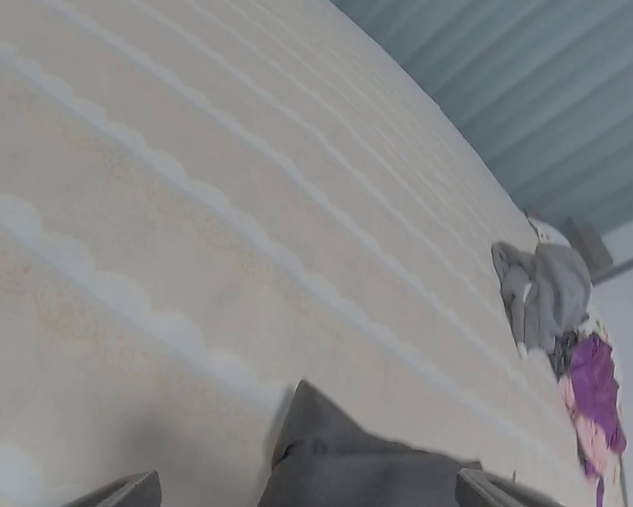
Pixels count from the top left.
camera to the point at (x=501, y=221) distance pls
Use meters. 0.743
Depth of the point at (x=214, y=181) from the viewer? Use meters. 0.186
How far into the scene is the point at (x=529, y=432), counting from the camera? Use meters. 0.299
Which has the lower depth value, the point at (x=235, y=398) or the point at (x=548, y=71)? point at (x=235, y=398)
